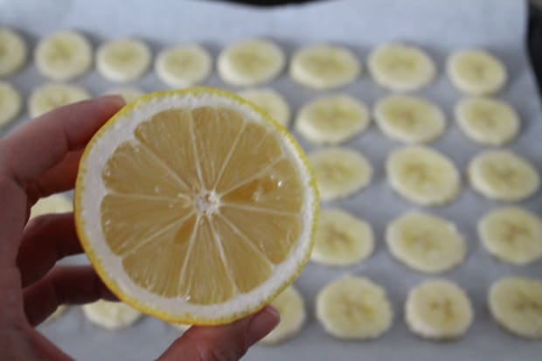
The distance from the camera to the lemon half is 21.4 centimetres.
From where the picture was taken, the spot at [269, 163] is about 22.1 centimetres away.
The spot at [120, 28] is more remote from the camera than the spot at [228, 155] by 19.7 centimetres.
